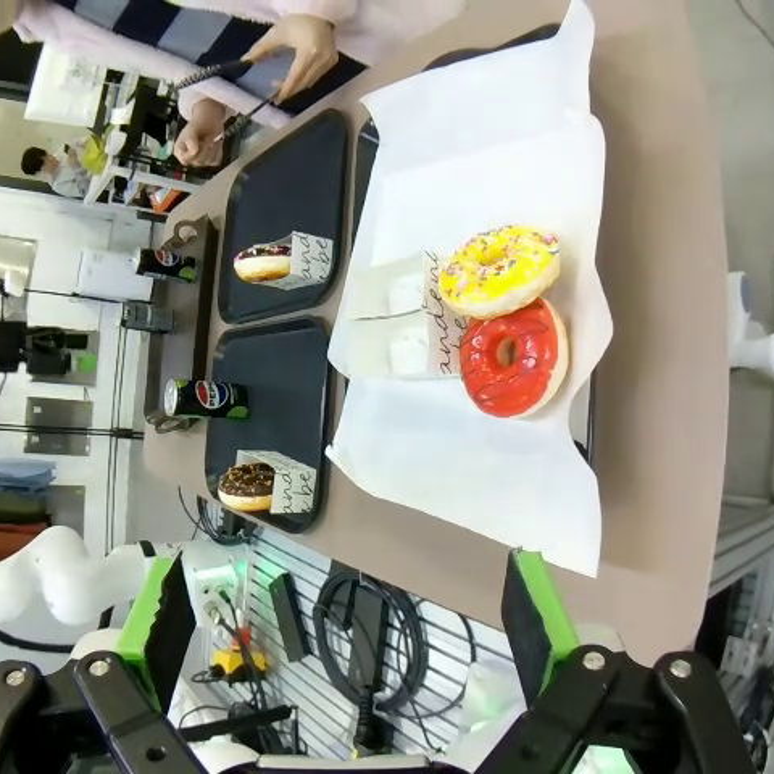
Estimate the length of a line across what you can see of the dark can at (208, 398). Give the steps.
True span ≈ 11.9 cm
Opposite edges: (164, 397), (247, 400)
Span in pixels = √((247 − 164)² + (400 − 397)²) = 83 px
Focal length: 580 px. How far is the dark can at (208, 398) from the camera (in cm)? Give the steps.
Depth = focal length × true span ÷ span in pixels = 580 × 11.9 ÷ 83 = 83.2 cm
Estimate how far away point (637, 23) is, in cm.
35.2
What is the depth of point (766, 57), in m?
0.884
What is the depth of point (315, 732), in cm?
89.6
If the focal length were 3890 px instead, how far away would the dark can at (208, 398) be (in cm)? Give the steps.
Depth = focal length × true span ÷ span in pixels = 3890 × 11.9 ÷ 83 = 557.7 cm
